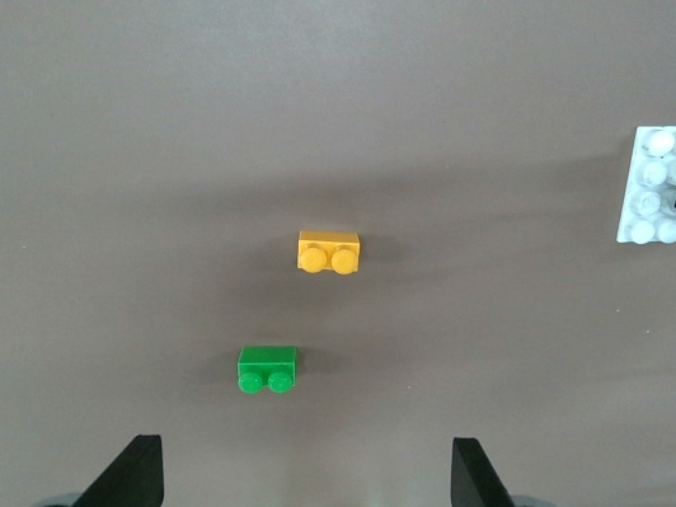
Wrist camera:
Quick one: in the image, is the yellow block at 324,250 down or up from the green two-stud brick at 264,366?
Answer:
up
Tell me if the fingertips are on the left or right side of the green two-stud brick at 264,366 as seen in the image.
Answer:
right
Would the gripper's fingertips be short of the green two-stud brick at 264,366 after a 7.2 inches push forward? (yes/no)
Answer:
yes
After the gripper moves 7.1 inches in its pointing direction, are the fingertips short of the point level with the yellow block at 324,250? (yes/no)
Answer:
yes
